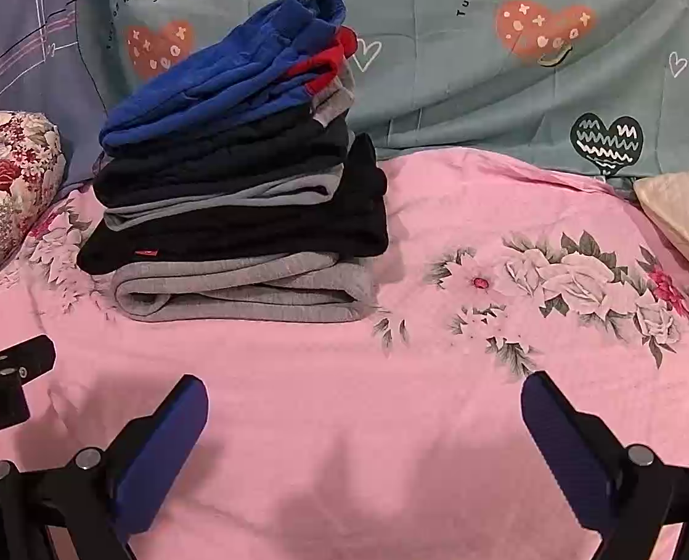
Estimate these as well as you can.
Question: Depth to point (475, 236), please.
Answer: approximately 396mm

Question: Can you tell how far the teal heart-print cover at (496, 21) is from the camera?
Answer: approximately 403mm

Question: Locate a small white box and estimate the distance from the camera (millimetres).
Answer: no small white box in this image

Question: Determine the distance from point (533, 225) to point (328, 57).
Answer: approximately 306mm

